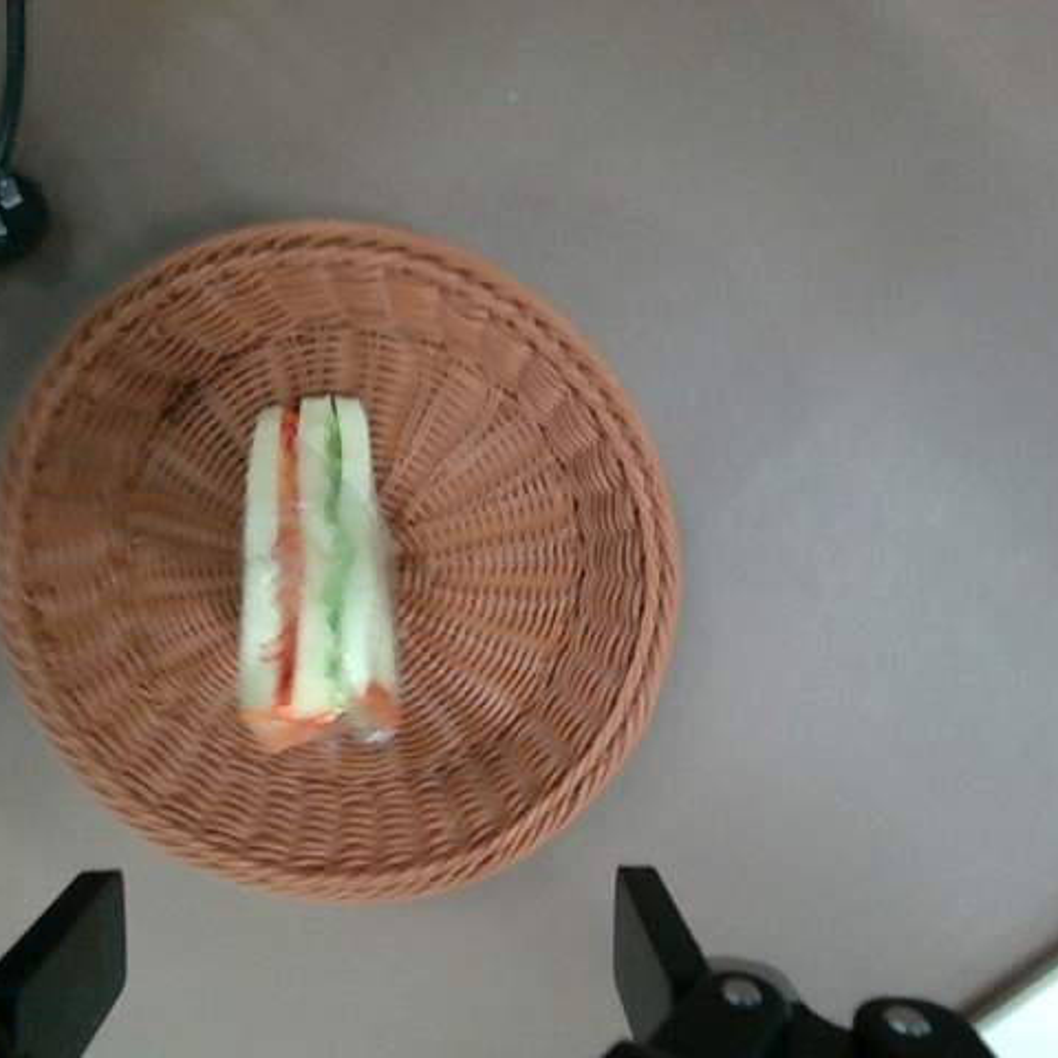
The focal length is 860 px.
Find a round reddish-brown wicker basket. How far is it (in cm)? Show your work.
Position in the image: (523, 497)
Edge pixels: (89, 315), (580, 806)
Apparent size = sqrt((580 - 89)^2 + (806 - 315)^2) = 694 px
Actual size: about 29.2 cm
Distance from the camera = focal length * actual size / apparent size = 860 * 29.2 / 694 = 36.2 cm
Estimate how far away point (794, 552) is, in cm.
40.3
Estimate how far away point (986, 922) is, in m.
0.43
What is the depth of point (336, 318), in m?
0.38
